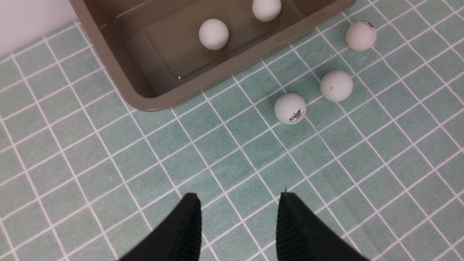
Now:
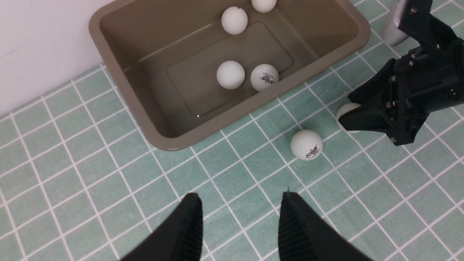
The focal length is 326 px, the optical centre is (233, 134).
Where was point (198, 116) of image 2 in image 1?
[180, 77]
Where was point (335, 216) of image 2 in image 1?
[315, 179]
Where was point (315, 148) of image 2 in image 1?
[299, 111]
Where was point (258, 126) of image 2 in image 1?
[241, 89]
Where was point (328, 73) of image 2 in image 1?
[314, 35]
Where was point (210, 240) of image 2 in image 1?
hidden
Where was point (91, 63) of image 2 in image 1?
[64, 19]
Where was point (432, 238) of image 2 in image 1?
[409, 201]
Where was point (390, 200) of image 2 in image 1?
[370, 164]
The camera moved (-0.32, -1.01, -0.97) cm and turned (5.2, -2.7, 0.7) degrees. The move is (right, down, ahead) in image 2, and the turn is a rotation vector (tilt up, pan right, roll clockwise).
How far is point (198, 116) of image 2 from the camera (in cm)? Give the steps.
In image 1: (180, 77)
Lens distortion: small
Without the rotation = (180, 77) rotated by (-5.2, 2.7, -0.7) degrees = (196, 108)
Disparity in y = 108 − 116 = -8 px, too small to triangulate
Depth by eye ≈ 46.8 cm
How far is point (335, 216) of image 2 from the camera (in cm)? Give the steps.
In image 1: (315, 179)
Lens distortion: small
Without the rotation = (315, 179) rotated by (-5.2, 2.7, -0.7) degrees = (334, 209)
Disparity in y = 209 − 216 = -7 px, too small to triangulate
Depth by eye ≈ 40.8 cm
